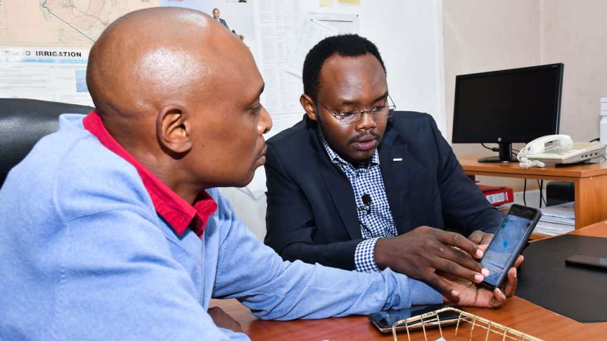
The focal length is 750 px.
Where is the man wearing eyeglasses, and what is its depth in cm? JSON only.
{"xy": [370, 178], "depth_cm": 164.0}
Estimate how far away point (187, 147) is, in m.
1.048
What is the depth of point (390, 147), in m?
1.661
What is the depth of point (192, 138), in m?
1.050
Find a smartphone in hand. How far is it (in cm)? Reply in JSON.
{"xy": [508, 243], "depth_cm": 121.7}
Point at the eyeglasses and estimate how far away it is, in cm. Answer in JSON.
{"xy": [360, 112], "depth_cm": 155.2}
